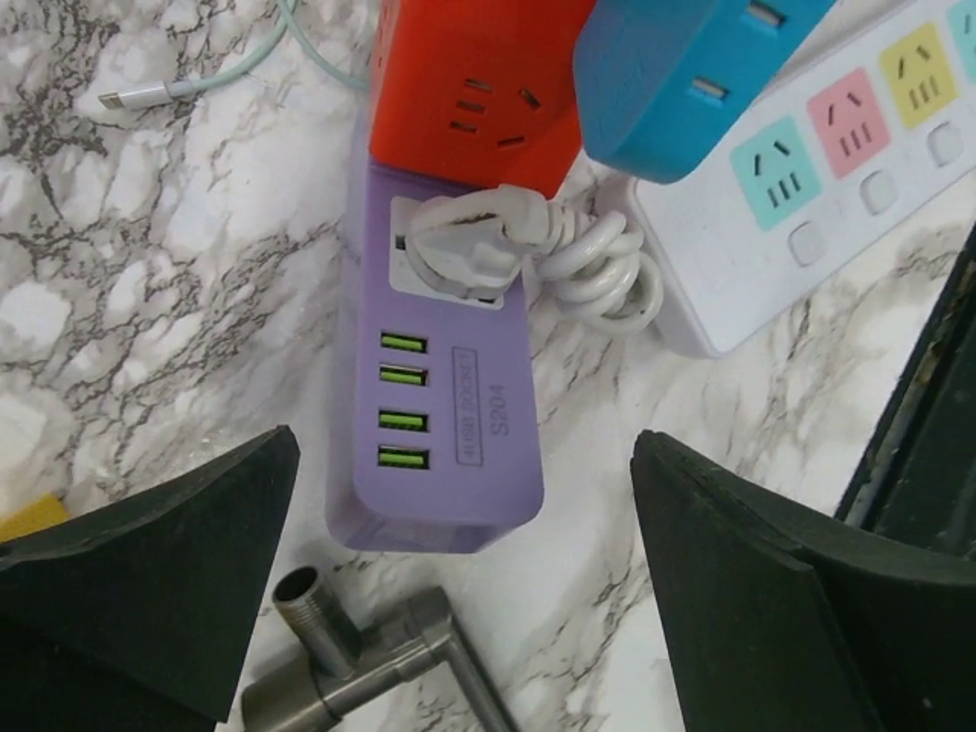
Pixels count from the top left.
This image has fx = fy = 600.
- In the camera view, is neither 'the gripper is right of the metal pipe fitting at (351, 664)' nor 'the metal pipe fitting at (351, 664) is left of the gripper' false?
- yes
- If the photo is trimmed a little at a time from the top, which of the red socket at (473, 77) or the white plug at (465, 244) gets cut off first?
- the red socket
